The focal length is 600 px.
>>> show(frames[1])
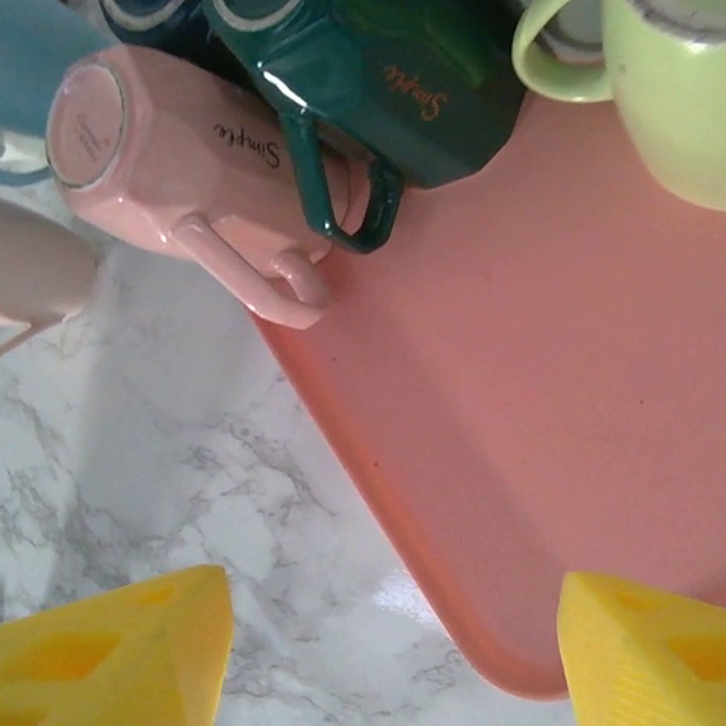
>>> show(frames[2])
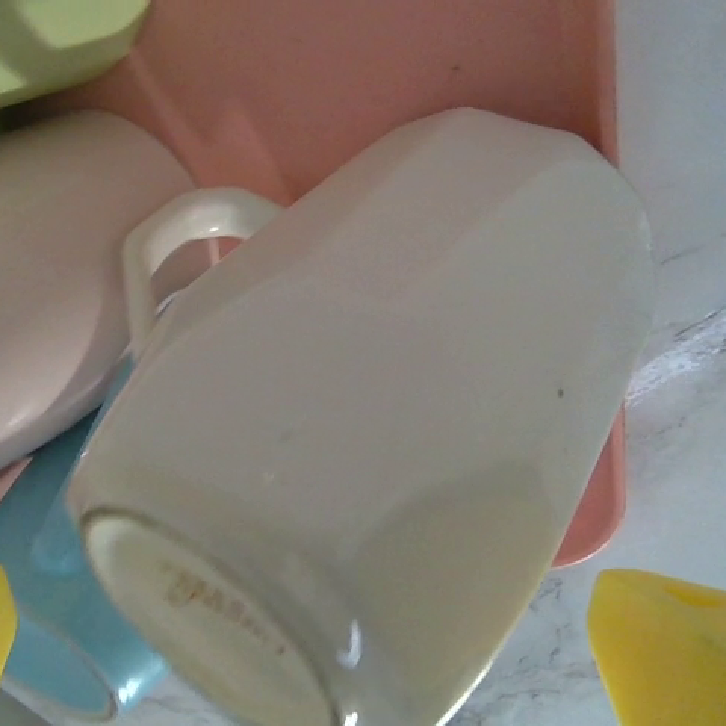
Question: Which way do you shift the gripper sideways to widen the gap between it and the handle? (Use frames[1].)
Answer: Left.

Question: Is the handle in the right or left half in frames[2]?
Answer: Left.

